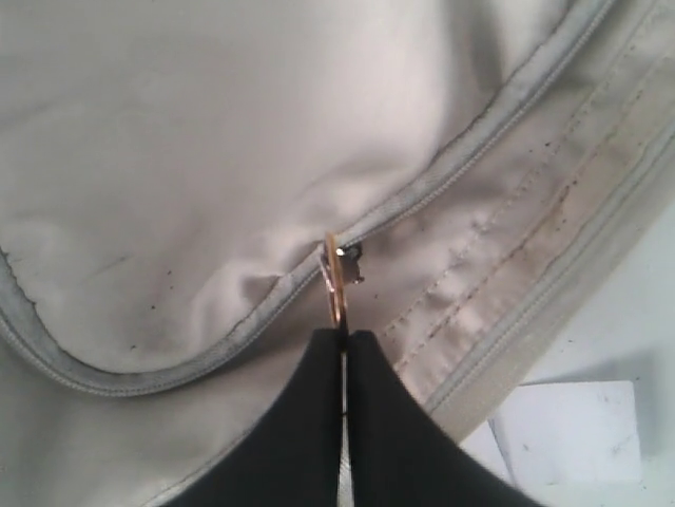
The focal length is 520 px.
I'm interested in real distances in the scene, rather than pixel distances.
The straight-line distance between point (358, 426) and point (371, 377) is 1.2 cm.
The distance from the camera to point (316, 451) is 7.1 cm.
From point (542, 360) to point (630, 390) it is 4.1 cm.
